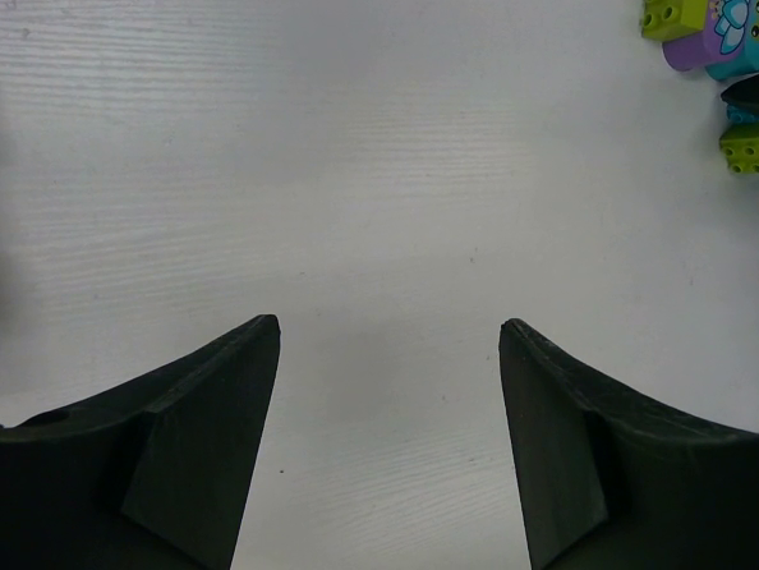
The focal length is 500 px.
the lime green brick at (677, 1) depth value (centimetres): 30.4
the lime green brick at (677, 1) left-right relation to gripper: right
